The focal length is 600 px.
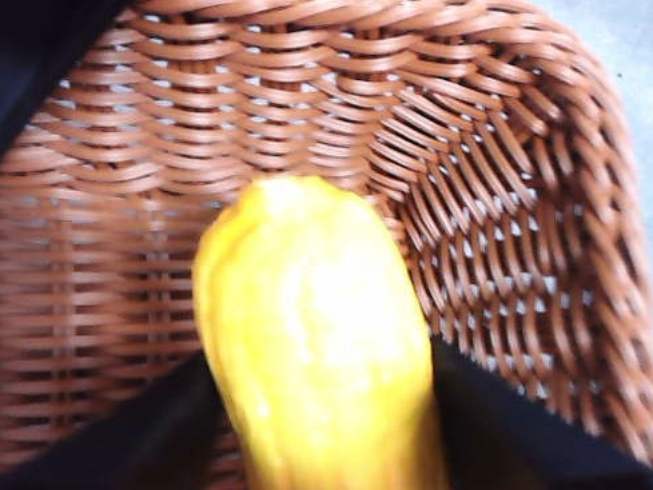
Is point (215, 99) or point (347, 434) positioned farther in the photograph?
point (215, 99)

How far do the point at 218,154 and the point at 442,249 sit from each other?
3.24 inches

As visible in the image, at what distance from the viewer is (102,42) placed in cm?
15.9

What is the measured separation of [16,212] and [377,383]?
0.134 metres

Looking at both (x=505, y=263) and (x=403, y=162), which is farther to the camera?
(x=403, y=162)

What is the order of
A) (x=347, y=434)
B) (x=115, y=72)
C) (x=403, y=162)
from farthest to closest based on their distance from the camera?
(x=403, y=162) → (x=115, y=72) → (x=347, y=434)

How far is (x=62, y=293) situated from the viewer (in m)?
0.186

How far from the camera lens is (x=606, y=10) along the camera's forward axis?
1.237ft

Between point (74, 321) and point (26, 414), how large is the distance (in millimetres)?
29

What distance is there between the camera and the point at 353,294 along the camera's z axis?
103 mm

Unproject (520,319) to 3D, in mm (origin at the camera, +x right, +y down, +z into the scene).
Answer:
(58, 22, 182)

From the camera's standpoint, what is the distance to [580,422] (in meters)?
0.160

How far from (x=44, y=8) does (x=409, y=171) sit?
0.123 m

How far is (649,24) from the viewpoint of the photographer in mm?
375

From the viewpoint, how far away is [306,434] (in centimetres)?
10.1

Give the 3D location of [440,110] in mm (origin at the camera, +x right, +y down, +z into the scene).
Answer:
(36, -42, 190)

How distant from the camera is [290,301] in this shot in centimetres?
10.0

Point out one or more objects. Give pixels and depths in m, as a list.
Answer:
- woven floor (158,247): 0.195 m
- yellow corn cob (311,354): 0.100 m
